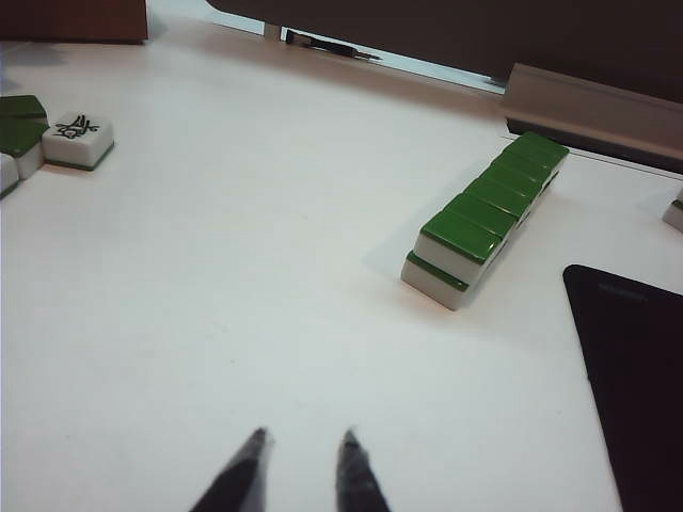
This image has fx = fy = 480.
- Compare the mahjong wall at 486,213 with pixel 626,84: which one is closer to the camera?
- The mahjong wall at 486,213, it seems.
